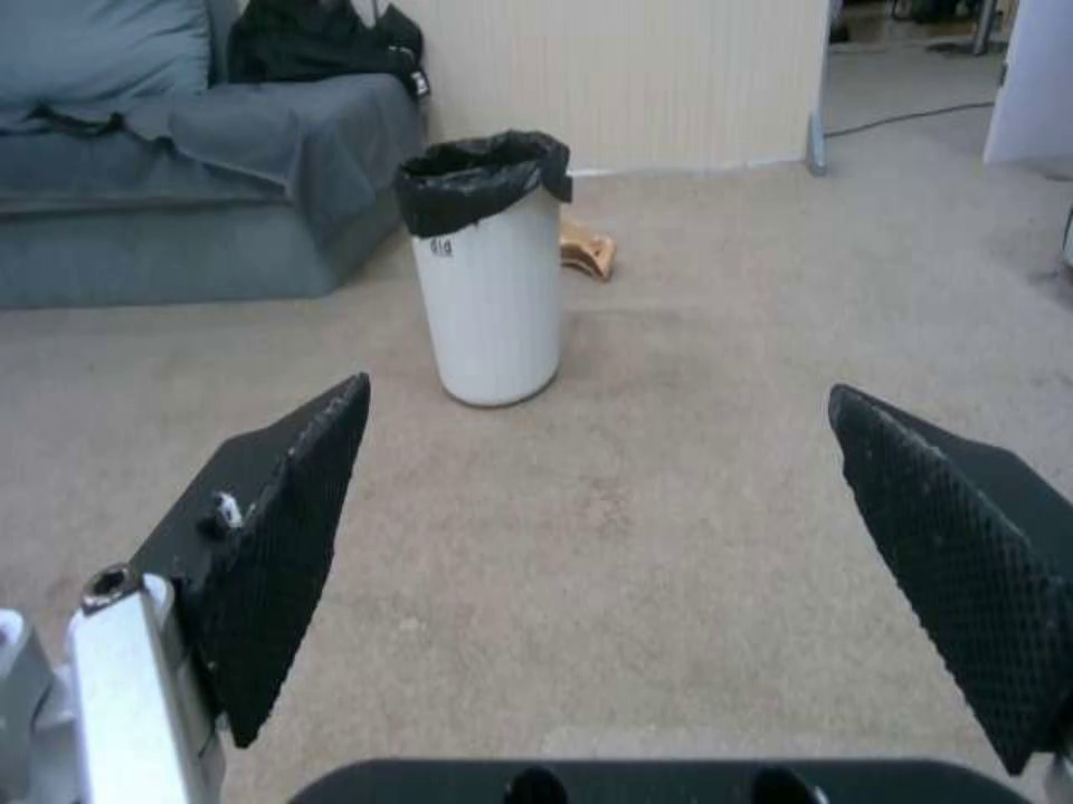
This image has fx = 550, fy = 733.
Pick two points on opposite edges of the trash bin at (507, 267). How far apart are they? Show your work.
True span ≈ 19.5 cm
Opposite edges: (420, 284), (559, 258)
Span in pixels = sqrt((559 - 420)^2 + (284 - 258)^2) = 141 px
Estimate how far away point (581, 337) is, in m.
0.931
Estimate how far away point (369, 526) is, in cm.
63.9
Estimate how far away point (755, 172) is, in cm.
157.5
